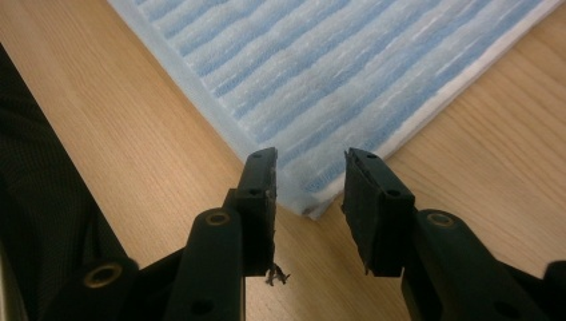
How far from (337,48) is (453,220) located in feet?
0.42

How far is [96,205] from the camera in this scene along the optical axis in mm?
164

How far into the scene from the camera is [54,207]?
0.568 feet

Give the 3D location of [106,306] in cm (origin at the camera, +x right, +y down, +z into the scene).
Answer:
(-3.0, 2.5, 4.9)

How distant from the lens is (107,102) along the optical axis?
175 mm

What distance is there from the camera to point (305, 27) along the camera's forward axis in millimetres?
177

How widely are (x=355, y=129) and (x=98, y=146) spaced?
0.480ft

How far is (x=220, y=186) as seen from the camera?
0.502 ft

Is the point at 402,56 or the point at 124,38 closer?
the point at 402,56

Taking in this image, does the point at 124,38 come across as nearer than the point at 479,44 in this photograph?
No

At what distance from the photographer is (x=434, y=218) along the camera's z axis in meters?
0.07

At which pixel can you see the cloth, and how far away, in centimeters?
(334, 74), 16.5 centimeters

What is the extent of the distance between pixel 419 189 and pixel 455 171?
20mm

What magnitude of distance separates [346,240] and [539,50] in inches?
5.82

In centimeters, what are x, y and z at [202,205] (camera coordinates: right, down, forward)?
(-4.2, 2.3, 15.1)

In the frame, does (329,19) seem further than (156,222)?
Yes

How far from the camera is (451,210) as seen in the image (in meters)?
0.14

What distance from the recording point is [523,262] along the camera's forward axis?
0.423 feet
